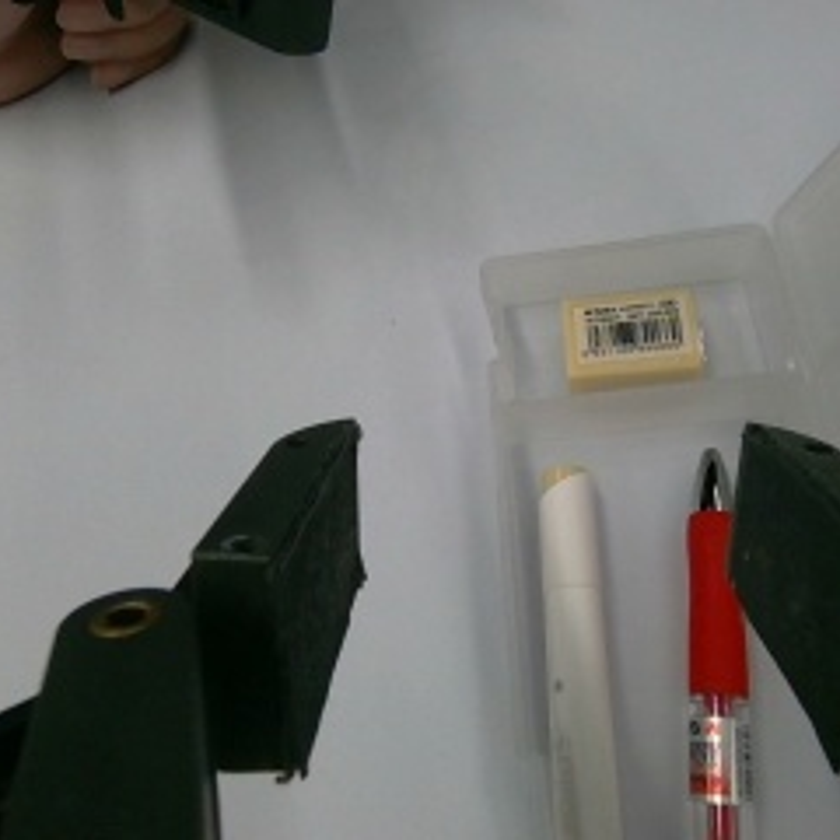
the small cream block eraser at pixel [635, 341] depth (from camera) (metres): 0.184
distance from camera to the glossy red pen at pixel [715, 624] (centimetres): 15.5
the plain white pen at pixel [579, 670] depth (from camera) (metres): 0.153
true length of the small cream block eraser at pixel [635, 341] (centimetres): 3.3
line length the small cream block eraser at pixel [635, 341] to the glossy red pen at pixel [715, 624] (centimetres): 6.8
